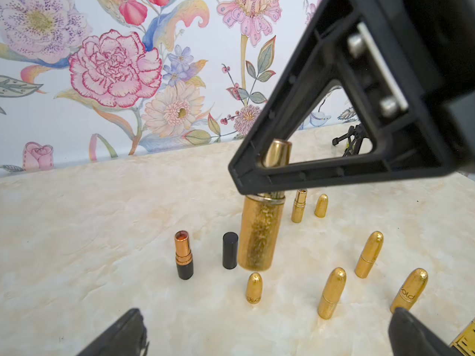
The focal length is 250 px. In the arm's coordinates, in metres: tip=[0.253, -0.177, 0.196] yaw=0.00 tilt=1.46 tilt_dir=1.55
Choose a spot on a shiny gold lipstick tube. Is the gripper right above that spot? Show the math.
Shiny gold lipstick tube: at (277, 153)
Going straight down, the gripper lands: below the picture
Offset right in the picture ≈ -0.001 m
Offset up in the picture ≈ 0.044 m
Picture right, in the arm's axes = (cos(yaw), sin(yaw)) = (cos(0.00), sin(0.00)) = (1.000, 0.000)
Picture up, in the arm's axes = (-sin(yaw), cos(yaw)) = (0.000, 1.000)
Move = offset right · picture right + offset up · picture up = -0.001 · (1.000, 0.000) + 0.044 · (0.000, 1.000) = (-0.001, 0.044) m
Goal = tip + move = (0.253, -0.177) + (-0.001, 0.044) = (0.252, -0.133) m
Length of the move = √((-0.001)² + 0.044²) = 0.044 m
Lined up (within 0.02 m)? 0.044 ≥ 0.02, so no
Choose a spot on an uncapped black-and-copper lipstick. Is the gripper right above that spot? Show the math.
Uncapped black-and-copper lipstick: at (184, 256)
Going straight down, the gripper lands: below the picture
Offset right in the picture ≈ -0.084 m
Offset up in the picture ≈ 0.152 m
Picture right, in the arm's axes = (cos(yaw), sin(yaw)) = (cos(0.00), sin(0.00)) = (1.000, 0.000)
Picture up, in the arm's axes = (-sin(yaw), cos(yaw)) = (0.000, 1.000)
Move = offset right · picture right + offset up · picture up = -0.084 · (1.000, 0.000) + 0.152 · (0.000, 1.000) = (-0.084, 0.152) m
Goal = tip + move = (0.253, -0.177) + (-0.084, 0.152) = (0.169, -0.025) m
Length of the move = √((-0.084)² + 0.152²) = 0.174 m
Lined up (within 0.02 m)? 0.174 ≥ 0.02, so no
